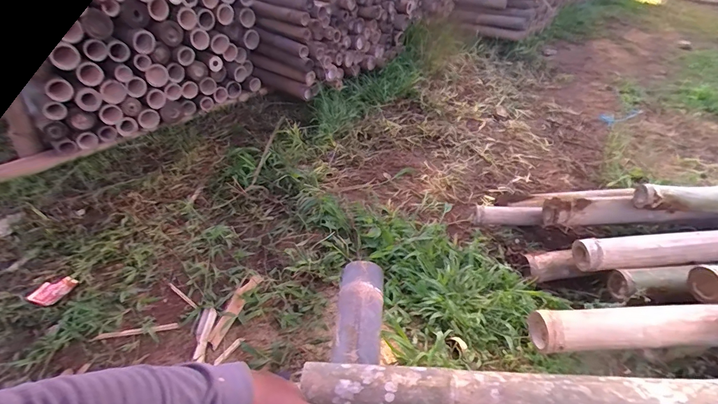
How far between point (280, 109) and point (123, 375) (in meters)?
1.588

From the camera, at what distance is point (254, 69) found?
1902 mm

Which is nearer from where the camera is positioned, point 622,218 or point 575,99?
point 622,218

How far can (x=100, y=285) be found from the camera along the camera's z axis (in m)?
0.976

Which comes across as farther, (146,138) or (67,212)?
(146,138)

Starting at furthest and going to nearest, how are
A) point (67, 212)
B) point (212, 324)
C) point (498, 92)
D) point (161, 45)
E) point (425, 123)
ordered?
point (498, 92) → point (425, 123) → point (161, 45) → point (67, 212) → point (212, 324)

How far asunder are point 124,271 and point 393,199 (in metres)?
0.835

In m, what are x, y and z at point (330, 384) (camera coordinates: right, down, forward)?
(-0.047, 0.303, 0.623)

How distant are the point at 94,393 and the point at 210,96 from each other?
154.8cm

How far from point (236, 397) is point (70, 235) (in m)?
0.943

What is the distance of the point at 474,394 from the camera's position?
62.0 centimetres

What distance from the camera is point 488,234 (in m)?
1.210

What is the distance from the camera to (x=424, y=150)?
1.658 metres

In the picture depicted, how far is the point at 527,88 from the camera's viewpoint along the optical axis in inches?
98.03

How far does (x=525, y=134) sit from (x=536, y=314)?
1329mm

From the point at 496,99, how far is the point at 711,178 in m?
1.060

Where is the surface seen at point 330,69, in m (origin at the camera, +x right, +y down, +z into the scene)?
(-0.141, -0.657, 1.865)

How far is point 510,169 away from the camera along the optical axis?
1.600 meters

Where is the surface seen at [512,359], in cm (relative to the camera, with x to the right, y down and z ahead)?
(35.6, 36.6, 87.0)

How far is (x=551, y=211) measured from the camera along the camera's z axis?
1112mm

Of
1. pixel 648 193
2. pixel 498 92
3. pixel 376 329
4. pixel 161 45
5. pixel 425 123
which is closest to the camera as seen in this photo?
pixel 376 329

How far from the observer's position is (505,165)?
1623mm

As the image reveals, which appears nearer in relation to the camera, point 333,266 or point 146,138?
point 333,266
